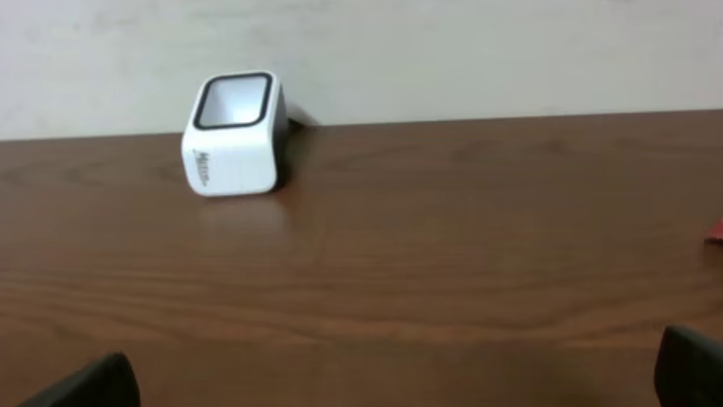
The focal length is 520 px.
Question: Would pixel 331,217 be farther from the viewpoint than pixel 402,342?
Answer: yes

Question: In this image, is pixel 417,172 over 30 cm away from the camera?
Answer: yes

Question: How far apart, point to point, are pixel 331,217 and pixel 107,288? Use centimeters. A rough figure will do. Number only.
Answer: 18

Question: does pixel 420,269 sit closer to the lens than pixel 474,140 does
Answer: yes

